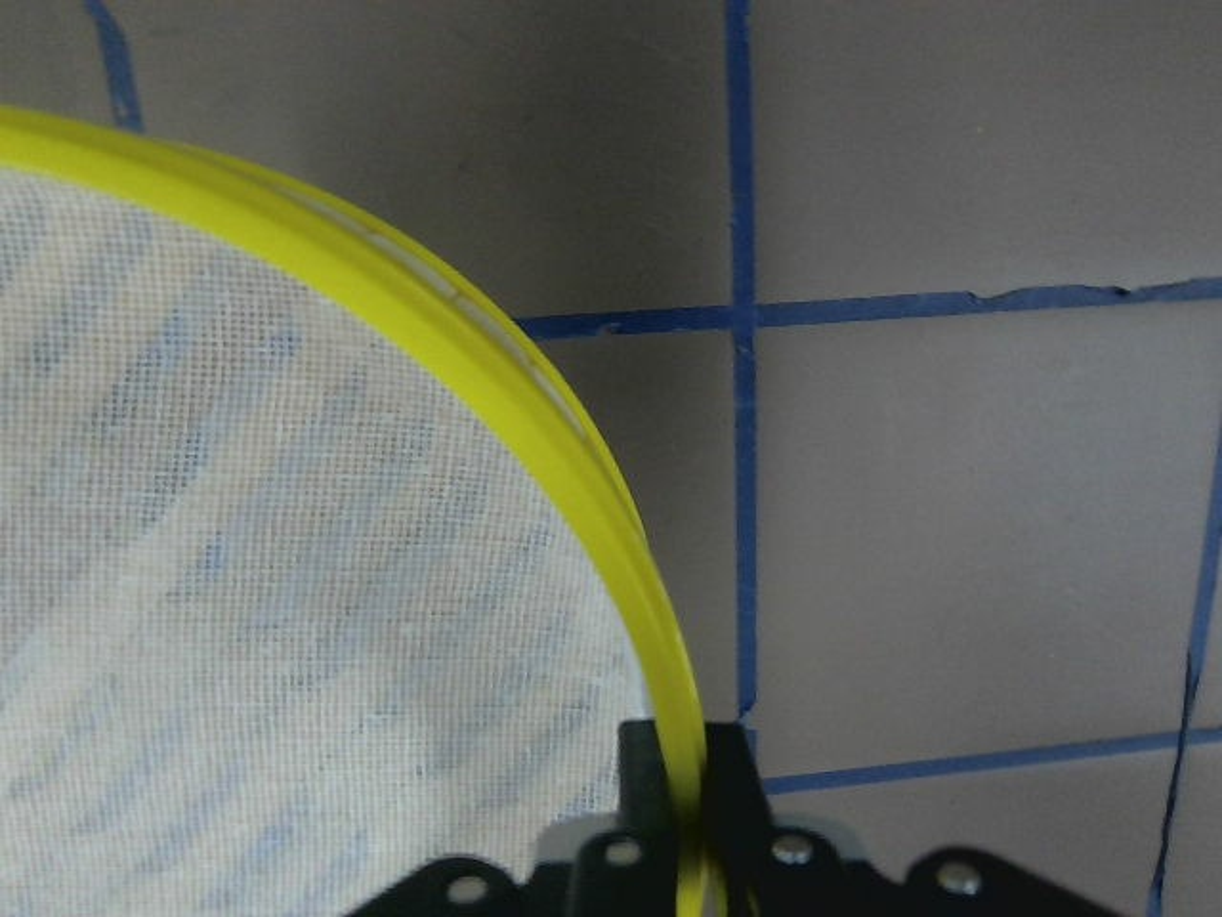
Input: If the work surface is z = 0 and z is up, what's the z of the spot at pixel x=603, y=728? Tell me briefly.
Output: Its height is 0.231 m.
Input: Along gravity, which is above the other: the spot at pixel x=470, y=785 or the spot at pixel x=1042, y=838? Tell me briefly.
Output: The spot at pixel x=470, y=785 is higher.
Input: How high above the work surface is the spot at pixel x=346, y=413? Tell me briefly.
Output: It's 0.220 m up.
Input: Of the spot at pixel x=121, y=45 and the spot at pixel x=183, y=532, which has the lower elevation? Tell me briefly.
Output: The spot at pixel x=121, y=45 is lower.
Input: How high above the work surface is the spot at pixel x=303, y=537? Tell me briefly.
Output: Its height is 0.214 m.
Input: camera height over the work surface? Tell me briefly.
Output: The camera is at 0.374 m.
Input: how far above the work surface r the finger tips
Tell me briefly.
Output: The drop is 0.239 m.
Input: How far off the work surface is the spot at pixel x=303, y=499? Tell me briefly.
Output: It's 0.215 m up.
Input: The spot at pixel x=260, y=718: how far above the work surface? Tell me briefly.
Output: It's 0.213 m up.
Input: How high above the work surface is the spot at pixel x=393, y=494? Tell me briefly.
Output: Its height is 0.219 m.
